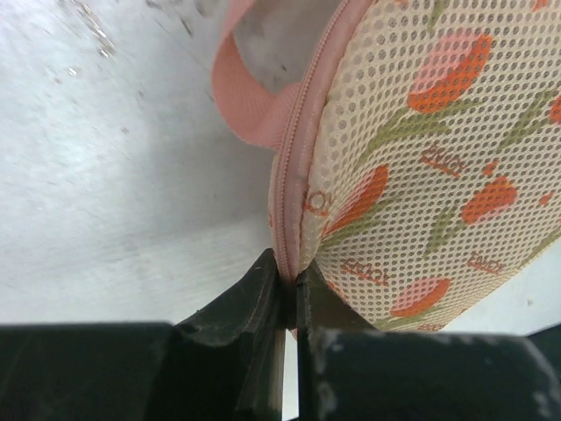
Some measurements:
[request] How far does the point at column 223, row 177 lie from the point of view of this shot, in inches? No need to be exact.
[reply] 7 inches
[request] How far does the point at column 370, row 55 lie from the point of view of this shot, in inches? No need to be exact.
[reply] 4 inches
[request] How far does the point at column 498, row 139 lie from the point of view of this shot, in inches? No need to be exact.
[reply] 5 inches
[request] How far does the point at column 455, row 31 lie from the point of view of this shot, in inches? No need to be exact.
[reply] 4 inches
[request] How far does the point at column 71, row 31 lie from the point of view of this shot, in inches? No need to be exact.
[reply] 5 inches
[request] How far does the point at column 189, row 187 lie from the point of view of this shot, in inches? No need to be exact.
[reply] 7 inches
